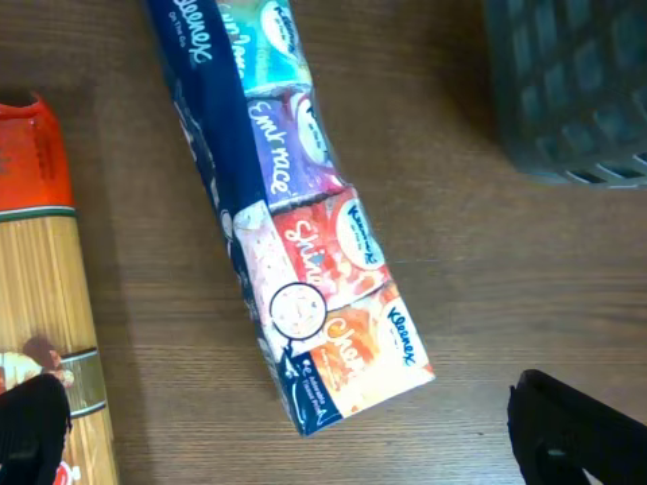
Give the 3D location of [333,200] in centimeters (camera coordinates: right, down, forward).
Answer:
(0.5, -2.0, 21.2)

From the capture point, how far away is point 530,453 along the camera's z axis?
9.2 centimetres

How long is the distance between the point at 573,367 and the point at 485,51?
22.1cm

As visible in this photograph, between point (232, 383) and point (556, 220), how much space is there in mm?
238

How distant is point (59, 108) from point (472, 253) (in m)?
0.271

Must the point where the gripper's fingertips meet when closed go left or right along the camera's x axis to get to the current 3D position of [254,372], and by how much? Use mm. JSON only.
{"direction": "left", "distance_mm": 35}

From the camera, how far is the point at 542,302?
29.7cm

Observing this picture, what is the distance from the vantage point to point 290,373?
0.671 ft

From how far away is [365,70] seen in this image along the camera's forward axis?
0.289 m

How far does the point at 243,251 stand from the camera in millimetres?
210

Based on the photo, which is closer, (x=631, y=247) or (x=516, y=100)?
(x=516, y=100)

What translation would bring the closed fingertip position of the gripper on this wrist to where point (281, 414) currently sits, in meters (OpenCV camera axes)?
(-0.019, 0.068, 0.163)

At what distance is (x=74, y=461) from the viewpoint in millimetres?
208

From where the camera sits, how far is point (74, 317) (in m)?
0.219

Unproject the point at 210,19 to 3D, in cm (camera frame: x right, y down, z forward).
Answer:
(-5.4, -10.6, 20.5)

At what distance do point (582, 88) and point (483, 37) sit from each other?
121 millimetres

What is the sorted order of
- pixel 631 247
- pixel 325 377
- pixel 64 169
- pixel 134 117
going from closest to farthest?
1. pixel 325 377
2. pixel 64 169
3. pixel 134 117
4. pixel 631 247

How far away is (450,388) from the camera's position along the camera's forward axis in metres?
0.279

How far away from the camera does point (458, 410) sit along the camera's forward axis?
0.915 ft

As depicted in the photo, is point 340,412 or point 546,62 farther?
point 546,62

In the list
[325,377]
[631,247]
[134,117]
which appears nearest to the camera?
[325,377]

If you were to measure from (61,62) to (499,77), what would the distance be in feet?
0.888

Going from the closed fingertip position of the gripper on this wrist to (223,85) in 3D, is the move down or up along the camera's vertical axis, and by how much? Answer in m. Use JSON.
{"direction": "up", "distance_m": 0.108}

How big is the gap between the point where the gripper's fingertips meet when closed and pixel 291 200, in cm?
12.4

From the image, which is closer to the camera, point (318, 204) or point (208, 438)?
point (318, 204)

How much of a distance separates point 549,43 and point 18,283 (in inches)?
11.62

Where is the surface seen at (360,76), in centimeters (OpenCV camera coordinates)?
(2.4, -10.9, 28.8)
